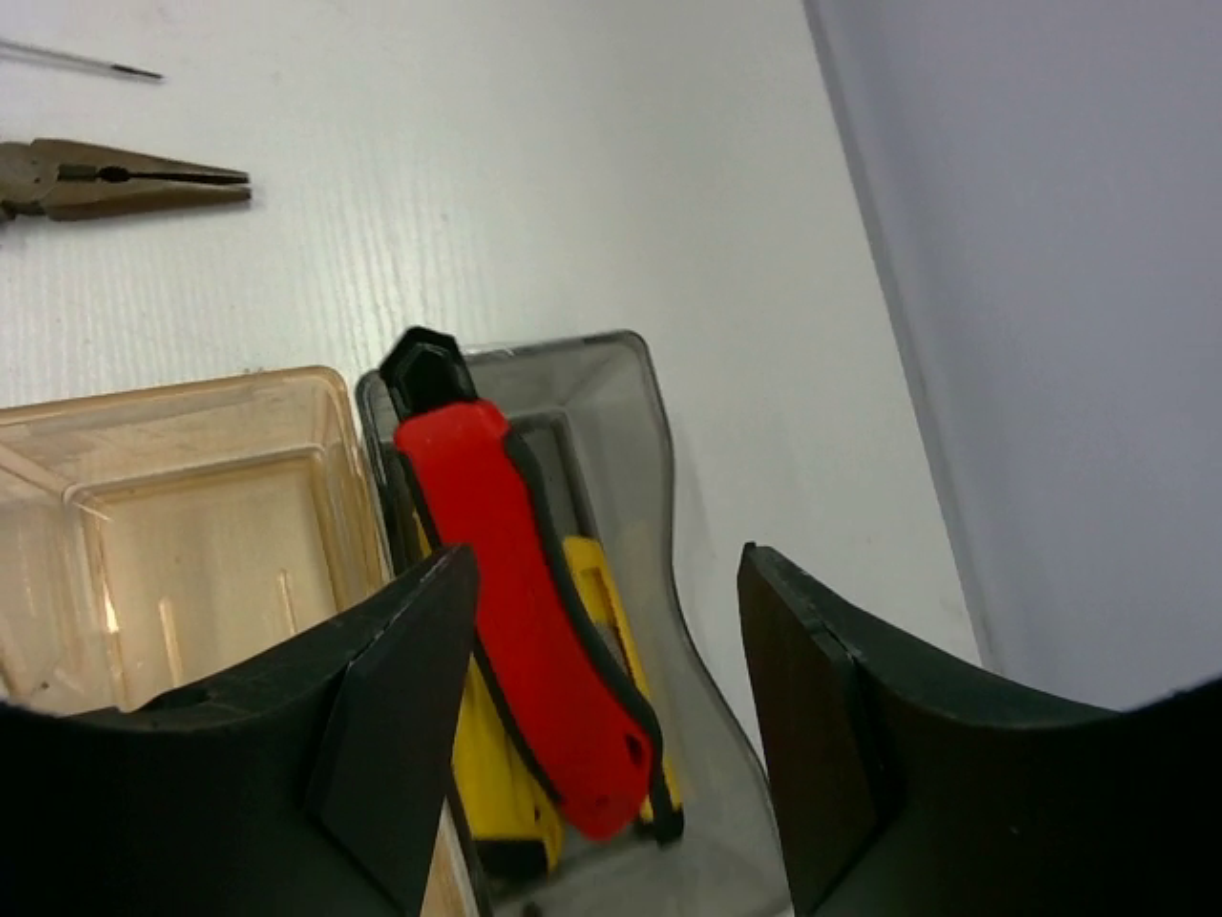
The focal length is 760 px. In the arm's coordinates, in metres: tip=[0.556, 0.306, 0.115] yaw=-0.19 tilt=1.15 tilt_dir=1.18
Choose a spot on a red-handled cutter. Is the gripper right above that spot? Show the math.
Red-handled cutter: at (526, 614)
Where the gripper would land: (530, 581)
Gap right in the image ≈ 0.001 m
Gap up in the image ≈ -0.008 m
Image right, in the arm's axes = (cos(yaw), sin(yaw)) = (cos(-0.19), sin(-0.19)) = (0.982, -0.189)
Image up, in the arm's axes = (-sin(yaw), cos(yaw)) = (0.189, 0.982)
Move = gap right · image right + gap up · image up = 0.001 · (0.982, -0.189) + (-0.008) · (0.189, 0.982) = (-0.001, -0.008) m
New position = tip + move = (0.556, 0.306) + (-0.001, -0.008) = (0.555, 0.298) m
Distance to move = √((-0.001)² + (-0.008)²) = 0.008 m
Lined up (within 0.02 m)? 0.008 < 0.02, so yes
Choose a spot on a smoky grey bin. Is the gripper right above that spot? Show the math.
Smoky grey bin: at (659, 440)
Where the gripper would land: (530, 581)
Gap right in the image ≈ 0.036 m
Gap up in the image ≈ 0.041 m
Image right, in the arm's axes = (cos(yaw), sin(yaw)) = (cos(-0.19), sin(-0.19)) = (0.982, -0.189)
Image up, in the arm's axes = (-sin(yaw), cos(yaw)) = (0.189, 0.982)
Move = gap right · image right + gap up · image up = 0.036 · (0.982, -0.189) + 0.041 · (0.189, 0.982) = (0.043, 0.033) m
New position = tip + move = (0.556, 0.306) + (0.043, 0.033) = (0.599, 0.339) m
Distance to move = √(0.043² + 0.033²) = 0.054 m
Lined up (within 0.02 m)? 0.054 ≥ 0.02, so no
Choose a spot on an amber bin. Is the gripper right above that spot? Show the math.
Amber bin: at (191, 405)
Where the gripper would land: (530, 581)
Gap right in the image ≈ -0.081 m
Gap up in the image ≈ 0.036 m
Image right, in the arm's axes = (cos(yaw), sin(yaw)) = (cos(-0.19), sin(-0.19)) = (0.982, -0.189)
Image up, in the arm's axes = (-sin(yaw), cos(yaw)) = (0.189, 0.982)
Move = gap right · image right + gap up · image up = -0.081 · (0.982, -0.189) + 0.036 · (0.189, 0.982) = (-0.073, 0.051) m
New position = tip + move = (0.556, 0.306) + (-0.073, 0.051) = (0.483, 0.357) m
Distance to move = √((-0.073)² + 0.051²) = 0.089 m
Lined up (within 0.02 m)? 0.089 ≥ 0.02, so no
